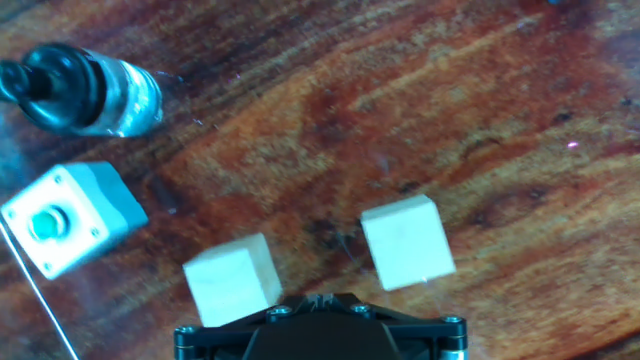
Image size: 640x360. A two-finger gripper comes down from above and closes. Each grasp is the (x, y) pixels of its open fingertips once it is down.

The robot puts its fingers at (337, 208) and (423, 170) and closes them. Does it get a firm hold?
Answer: No

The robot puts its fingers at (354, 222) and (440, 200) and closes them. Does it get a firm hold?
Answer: Yes

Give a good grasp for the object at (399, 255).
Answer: [[359, 252], [450, 224]]

